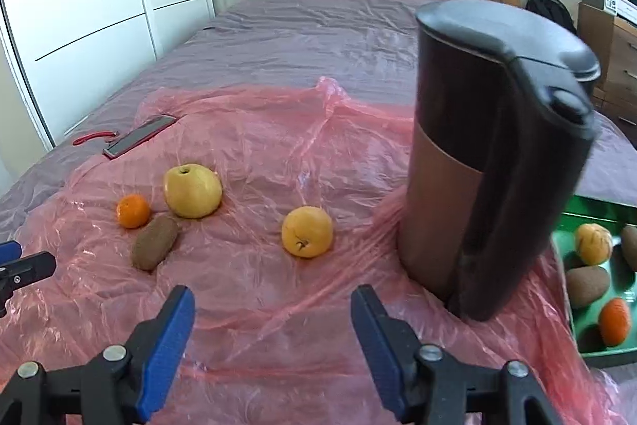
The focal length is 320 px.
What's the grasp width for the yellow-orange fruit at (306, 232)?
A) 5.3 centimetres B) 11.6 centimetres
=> A) 5.3 centimetres
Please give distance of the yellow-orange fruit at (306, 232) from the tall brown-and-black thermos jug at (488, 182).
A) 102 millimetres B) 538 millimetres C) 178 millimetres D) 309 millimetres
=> C) 178 millimetres
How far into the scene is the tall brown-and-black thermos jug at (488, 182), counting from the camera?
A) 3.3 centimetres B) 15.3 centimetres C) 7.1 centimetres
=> B) 15.3 centimetres
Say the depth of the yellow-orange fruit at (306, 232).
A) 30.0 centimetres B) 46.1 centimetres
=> A) 30.0 centimetres
